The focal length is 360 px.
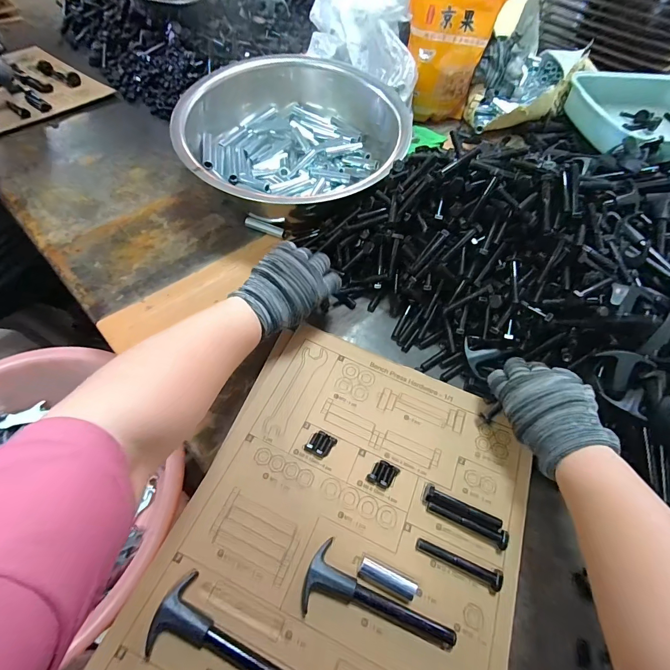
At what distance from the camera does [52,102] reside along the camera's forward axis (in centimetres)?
74.3

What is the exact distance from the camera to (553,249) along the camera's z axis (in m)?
0.415

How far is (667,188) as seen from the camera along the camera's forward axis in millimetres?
544

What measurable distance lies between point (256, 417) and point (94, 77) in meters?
0.920

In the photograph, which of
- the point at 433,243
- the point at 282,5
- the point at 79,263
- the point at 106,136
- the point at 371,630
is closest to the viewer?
the point at 371,630

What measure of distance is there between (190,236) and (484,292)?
1.410ft

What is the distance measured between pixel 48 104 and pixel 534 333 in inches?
38.98

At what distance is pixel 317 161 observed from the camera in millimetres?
620

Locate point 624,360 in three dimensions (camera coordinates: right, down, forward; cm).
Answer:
(30.6, 2.7, 38.1)

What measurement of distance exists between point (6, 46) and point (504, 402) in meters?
1.327

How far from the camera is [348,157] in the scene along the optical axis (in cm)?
63.8

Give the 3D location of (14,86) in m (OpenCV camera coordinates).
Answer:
(-0.662, -0.513, 0.746)

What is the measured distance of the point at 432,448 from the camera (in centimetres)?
39.0

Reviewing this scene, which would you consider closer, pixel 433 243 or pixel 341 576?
pixel 341 576

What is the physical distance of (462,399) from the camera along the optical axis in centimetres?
42.6

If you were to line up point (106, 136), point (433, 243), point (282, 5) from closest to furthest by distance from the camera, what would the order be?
1. point (433, 243)
2. point (106, 136)
3. point (282, 5)

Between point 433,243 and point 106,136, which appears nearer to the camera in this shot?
point 433,243

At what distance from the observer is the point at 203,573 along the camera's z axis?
31.0 cm

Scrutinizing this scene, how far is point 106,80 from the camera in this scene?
816mm

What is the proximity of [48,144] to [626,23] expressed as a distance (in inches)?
52.73

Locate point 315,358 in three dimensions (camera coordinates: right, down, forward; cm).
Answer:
(-2.3, 2.9, 43.6)

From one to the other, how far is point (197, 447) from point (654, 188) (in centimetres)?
73.5

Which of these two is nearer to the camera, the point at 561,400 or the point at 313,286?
the point at 561,400
